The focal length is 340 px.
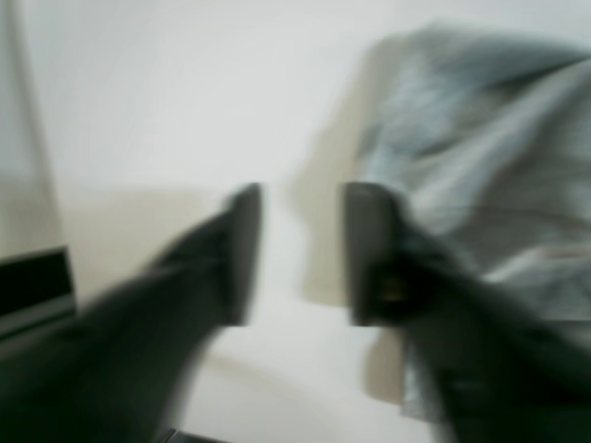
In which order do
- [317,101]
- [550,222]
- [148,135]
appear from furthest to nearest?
[148,135]
[317,101]
[550,222]

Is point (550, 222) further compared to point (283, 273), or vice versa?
point (283, 273)

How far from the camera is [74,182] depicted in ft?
0.948

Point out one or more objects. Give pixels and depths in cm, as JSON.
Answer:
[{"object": "t-shirt", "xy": [527, 185], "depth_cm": 15.6}]

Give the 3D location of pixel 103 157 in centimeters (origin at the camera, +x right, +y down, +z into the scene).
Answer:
(-15.1, -5.1, 27.1)

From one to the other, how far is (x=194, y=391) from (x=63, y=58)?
0.285m

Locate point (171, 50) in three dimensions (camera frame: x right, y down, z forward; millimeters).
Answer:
(-83, -115, 230)

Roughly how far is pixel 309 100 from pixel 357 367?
16.6cm

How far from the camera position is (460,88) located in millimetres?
163

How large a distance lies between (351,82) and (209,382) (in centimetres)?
23.9

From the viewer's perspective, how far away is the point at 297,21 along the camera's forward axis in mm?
191

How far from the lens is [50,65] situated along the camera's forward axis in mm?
281

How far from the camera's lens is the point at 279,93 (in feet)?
0.663

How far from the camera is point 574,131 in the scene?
0.147m

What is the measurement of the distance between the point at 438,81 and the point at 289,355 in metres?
0.190

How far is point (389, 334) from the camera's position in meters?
0.193

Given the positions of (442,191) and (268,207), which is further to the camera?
(268,207)

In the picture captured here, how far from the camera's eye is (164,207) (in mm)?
253
